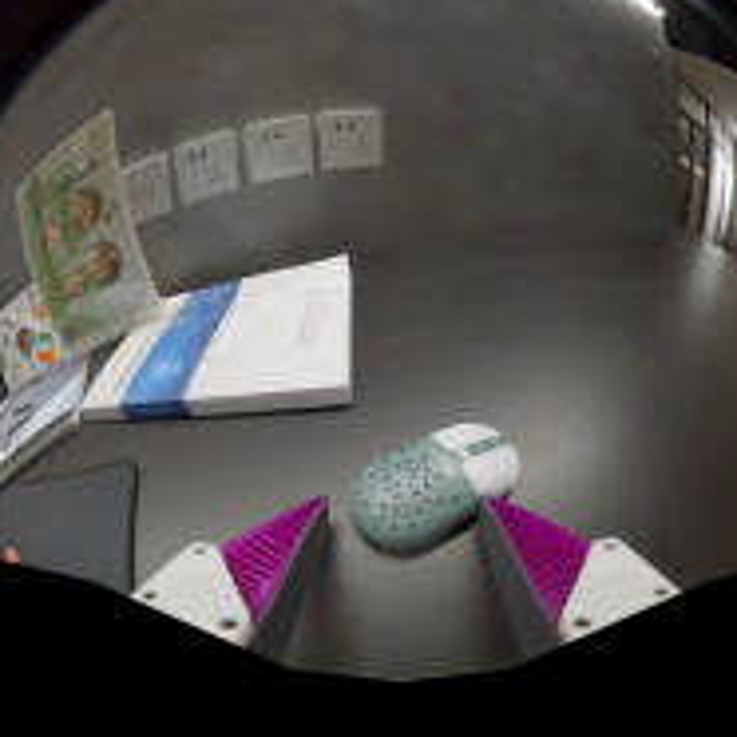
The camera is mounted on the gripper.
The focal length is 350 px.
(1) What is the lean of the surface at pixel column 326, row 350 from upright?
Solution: 88 degrees.
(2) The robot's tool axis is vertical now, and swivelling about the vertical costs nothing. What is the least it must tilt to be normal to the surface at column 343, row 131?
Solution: 89 degrees.
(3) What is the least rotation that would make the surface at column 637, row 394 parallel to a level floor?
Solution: 0 degrees.
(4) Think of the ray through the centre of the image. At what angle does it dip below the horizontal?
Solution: 38 degrees.
